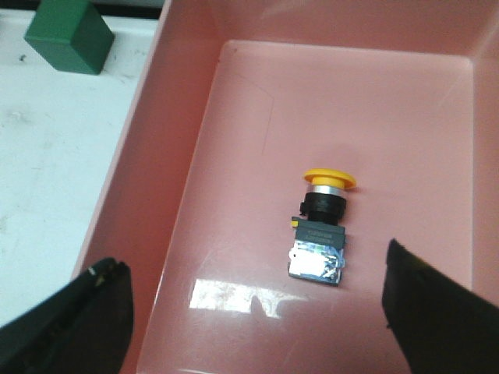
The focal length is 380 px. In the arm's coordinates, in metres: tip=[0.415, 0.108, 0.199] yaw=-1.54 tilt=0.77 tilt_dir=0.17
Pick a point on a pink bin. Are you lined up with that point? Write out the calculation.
Pink bin: at (259, 93)
Spot straight below the gripper: (289, 317)
Gap right in the picture ≈ -0.014 m
Gap up in the picture ≈ 0.184 m
Picture right, in the arm's axes = (cos(yaw), sin(yaw)) = (cos(-1.54), sin(-1.54)) = (0.031, -1.000)
Picture up, in the arm's axes = (-sin(yaw), cos(yaw)) = (1.000, 0.031)
Move = gap right * picture right + gap up * picture up = -0.014 * (0.031, -1.000) + 0.184 * (1.000, 0.031) = (0.184, 0.020) m
Goal = tip + move = (0.415, 0.108) + (0.184, 0.020) = (0.599, 0.128) m
Length of the move = sqrt(0.184^2 + 0.020^2) = 0.185 m
Lined up (within 0.02 m)? 0.185 >= 0.02, so no
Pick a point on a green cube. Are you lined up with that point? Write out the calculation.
Green cube: at (68, 31)
Spot straight below the gripper: (289, 317)
Gap right in the picture ≈ -0.169 m
Gap up in the picture ≈ 0.229 m
Picture right, in the arm's axes = (cos(yaw), sin(yaw)) = (cos(-1.54), sin(-1.54)) = (0.031, -1.000)
Picture up, in the arm's axes = (-sin(yaw), cos(yaw)) = (1.000, 0.031)
Move = gap right * picture right + gap up * picture up = -0.169 * (0.031, -1.000) + 0.229 * (1.000, 0.031) = (0.224, 0.176) m
Goal = tip + move = (0.415, 0.108) + (0.224, 0.176) = (0.639, 0.284) m
Length of the move = sqrt(0.224^2 + 0.176^2) = 0.285 m
Lined up (within 0.02 m)? 0.285 >= 0.02, so no
